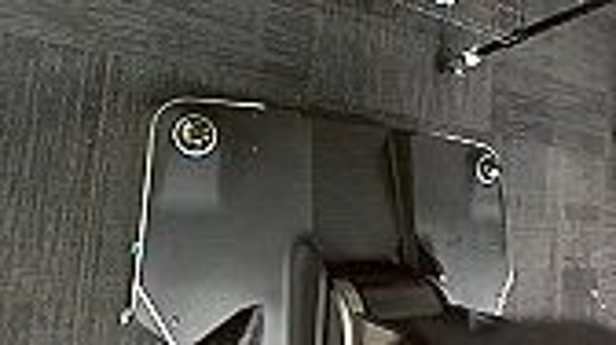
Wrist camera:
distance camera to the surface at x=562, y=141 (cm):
119.3
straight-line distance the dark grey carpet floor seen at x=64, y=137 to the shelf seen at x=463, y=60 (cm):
98.3
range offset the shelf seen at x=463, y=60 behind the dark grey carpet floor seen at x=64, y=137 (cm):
30.3
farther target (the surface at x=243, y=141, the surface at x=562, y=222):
surface at x=562, y=222
